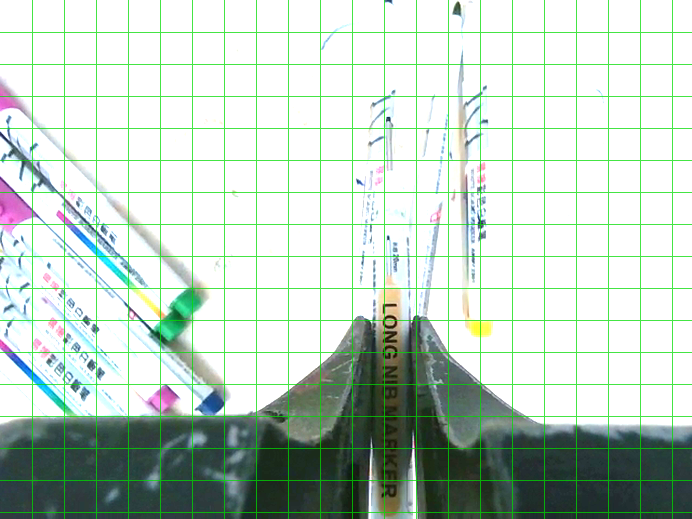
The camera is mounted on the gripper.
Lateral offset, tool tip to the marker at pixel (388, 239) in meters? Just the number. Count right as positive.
-0.002
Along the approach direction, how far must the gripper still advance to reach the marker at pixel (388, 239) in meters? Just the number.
0.015
